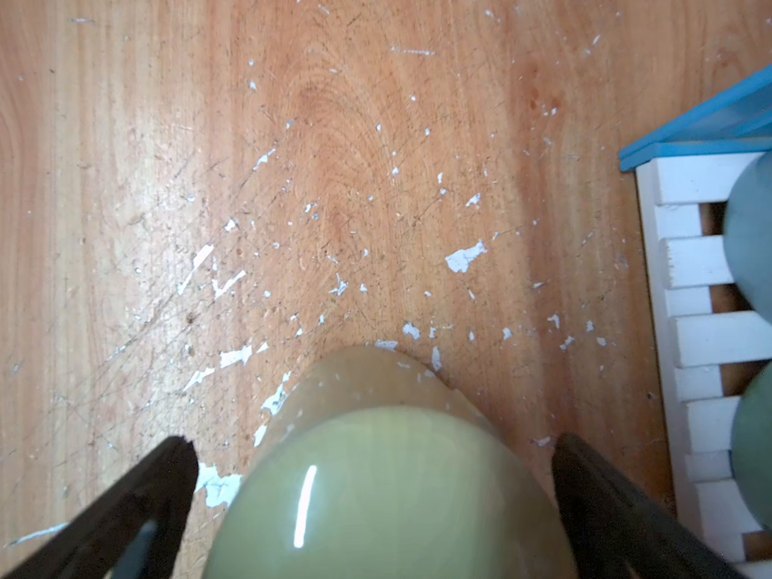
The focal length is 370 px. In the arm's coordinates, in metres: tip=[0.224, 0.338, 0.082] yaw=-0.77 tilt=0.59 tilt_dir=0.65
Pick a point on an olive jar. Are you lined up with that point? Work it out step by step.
Olive jar: pixel (385, 494)
Going straight down, the gripper lands at: (373, 455)
Gap right in the picture ~ -0.001 m
Gap up in the picture ~ 0.004 m
Picture right, in the arm's axes = (cos(yaw), sin(yaw)) = (cos(-0.77), sin(-0.77)) = (0.718, -0.696)
Picture up, in the arm's axes = (-sin(yaw), cos(yaw)) = (0.696, 0.718)
Move = gap right * picture right + gap up * picture up = -0.001 * (0.718, -0.696) + 0.004 * (0.696, 0.718) = (0.002, 0.004) m
Target = tip + move = (0.224, 0.338) + (0.002, 0.004) = (0.226, 0.342) m
Distance to move = sqrt(0.002**2 + 0.004**2) = 0.004 m
Lined up (within 0.02 m)? 0.004 < 0.02, so yes
